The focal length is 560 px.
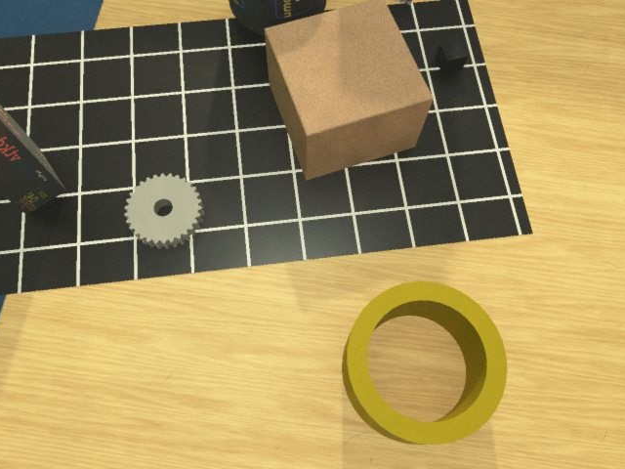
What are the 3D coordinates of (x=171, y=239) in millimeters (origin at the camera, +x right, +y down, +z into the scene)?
(-104, 4, 414)

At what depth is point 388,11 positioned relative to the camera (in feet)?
1.375

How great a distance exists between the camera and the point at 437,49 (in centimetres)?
48.0

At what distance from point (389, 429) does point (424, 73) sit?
0.301m

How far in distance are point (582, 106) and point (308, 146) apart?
0.253 metres

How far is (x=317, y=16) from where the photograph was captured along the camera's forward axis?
0.416 meters

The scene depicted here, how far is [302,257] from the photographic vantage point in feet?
1.393

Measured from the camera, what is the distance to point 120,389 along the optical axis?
0.389 metres

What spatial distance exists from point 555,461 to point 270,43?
0.353 meters

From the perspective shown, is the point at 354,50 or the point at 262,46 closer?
the point at 354,50

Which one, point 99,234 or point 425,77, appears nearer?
point 99,234

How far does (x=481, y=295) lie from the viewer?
0.417 metres

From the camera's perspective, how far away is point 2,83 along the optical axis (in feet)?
1.553

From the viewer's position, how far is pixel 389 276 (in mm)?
421

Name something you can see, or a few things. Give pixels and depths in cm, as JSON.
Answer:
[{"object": "box", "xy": [346, 87], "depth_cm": 39.5}, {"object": "gear", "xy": [160, 197], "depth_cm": 42.6}]

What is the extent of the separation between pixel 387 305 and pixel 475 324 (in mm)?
58

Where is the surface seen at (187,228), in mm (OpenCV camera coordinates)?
(-93, -5, 418)
